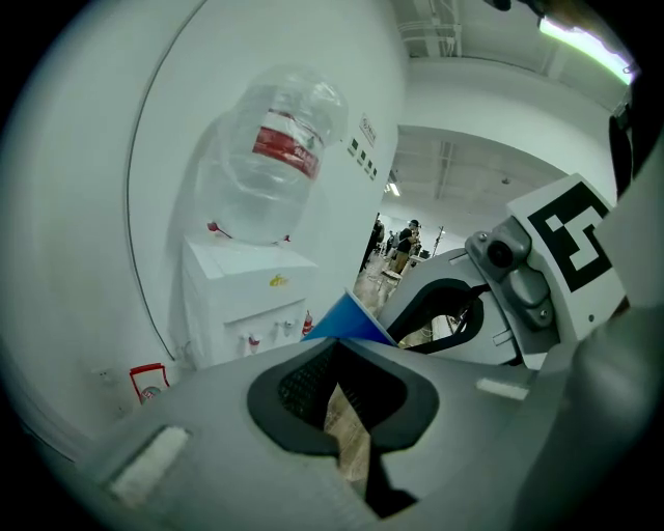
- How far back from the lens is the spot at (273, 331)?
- About 42.0 cm
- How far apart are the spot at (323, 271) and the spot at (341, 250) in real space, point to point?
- About 23.5 cm
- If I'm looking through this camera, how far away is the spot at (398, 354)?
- About 7.6 cm
